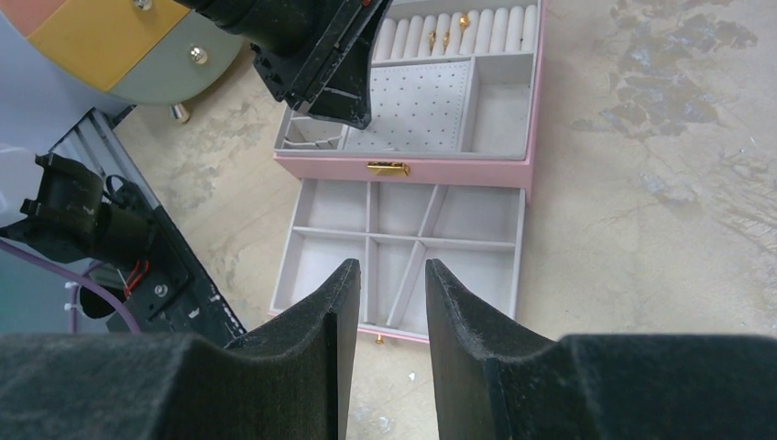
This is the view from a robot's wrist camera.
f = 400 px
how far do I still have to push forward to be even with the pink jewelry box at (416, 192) 18.5 centimetres
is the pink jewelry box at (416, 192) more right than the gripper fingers yes
